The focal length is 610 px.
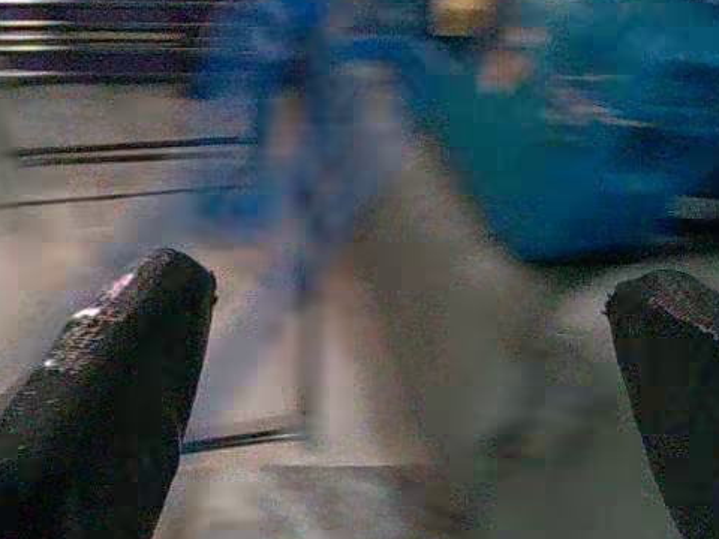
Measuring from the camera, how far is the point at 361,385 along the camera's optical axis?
94.8 cm

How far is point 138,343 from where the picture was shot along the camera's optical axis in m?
0.07

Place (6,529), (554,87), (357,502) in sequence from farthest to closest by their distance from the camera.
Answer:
1. (357,502)
2. (554,87)
3. (6,529)

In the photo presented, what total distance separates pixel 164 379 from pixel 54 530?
23 mm

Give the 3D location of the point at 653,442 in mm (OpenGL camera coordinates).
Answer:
(43, -25, -88)

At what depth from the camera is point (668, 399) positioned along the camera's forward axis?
0.08m

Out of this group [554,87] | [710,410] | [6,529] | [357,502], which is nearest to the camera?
[6,529]

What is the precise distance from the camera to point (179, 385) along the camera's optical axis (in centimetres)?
8.4

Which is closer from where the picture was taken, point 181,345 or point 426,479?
point 181,345

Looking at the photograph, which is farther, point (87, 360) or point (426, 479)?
point (426, 479)

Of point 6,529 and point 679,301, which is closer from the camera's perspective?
point 6,529

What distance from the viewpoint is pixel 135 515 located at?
0.239 feet

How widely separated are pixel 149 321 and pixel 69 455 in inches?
0.80

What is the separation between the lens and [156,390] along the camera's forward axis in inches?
3.02

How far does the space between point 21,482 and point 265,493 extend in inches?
32.12

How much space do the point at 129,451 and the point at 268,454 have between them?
822 mm

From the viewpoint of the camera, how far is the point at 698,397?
77 millimetres

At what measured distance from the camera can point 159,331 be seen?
0.256ft

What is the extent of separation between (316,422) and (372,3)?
0.61 metres

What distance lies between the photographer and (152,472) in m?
0.08

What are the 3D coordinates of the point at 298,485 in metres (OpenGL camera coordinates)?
(-0.083, -0.296, -0.829)

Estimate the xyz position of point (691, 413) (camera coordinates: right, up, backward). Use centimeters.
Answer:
(4.3, -1.9, -7.9)

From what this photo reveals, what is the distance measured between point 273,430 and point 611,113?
632 millimetres
